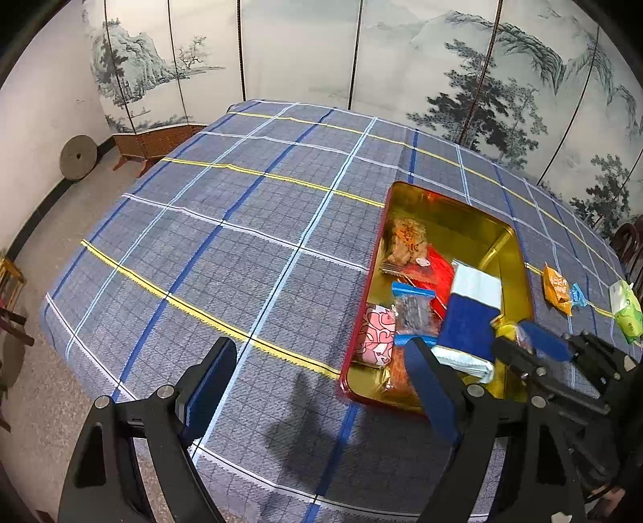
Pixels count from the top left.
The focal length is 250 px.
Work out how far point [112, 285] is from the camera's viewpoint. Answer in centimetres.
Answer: 22.2cm
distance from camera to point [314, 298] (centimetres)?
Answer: 23.3cm
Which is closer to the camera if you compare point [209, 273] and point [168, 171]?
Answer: point [209, 273]
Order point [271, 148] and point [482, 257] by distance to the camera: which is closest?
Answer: point [482, 257]
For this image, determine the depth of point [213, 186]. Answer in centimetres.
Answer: 32.0cm
